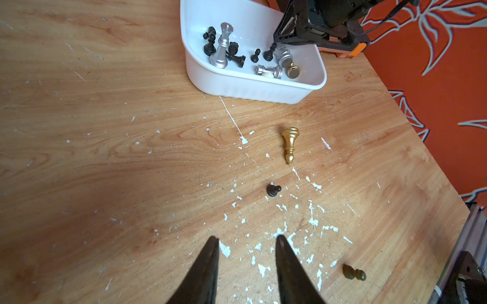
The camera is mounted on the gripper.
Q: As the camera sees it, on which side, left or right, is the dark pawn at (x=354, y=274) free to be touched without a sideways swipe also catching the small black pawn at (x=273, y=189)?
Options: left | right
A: right
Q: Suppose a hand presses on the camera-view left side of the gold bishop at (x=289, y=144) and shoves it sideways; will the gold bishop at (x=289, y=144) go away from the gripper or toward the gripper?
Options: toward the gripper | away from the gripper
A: away from the gripper
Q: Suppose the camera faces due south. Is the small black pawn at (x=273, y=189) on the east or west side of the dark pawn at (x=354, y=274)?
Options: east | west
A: east
